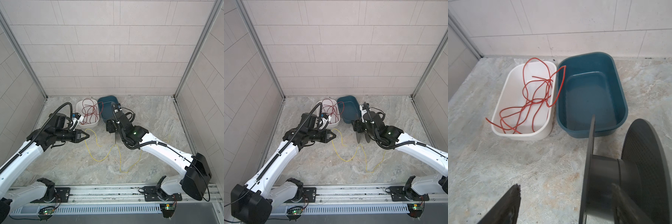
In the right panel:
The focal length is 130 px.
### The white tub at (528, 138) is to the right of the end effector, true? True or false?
false

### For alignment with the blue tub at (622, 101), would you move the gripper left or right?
right

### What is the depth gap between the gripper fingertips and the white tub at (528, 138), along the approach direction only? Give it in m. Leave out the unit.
0.205

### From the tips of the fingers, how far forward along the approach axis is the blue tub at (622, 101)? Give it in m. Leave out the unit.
0.218

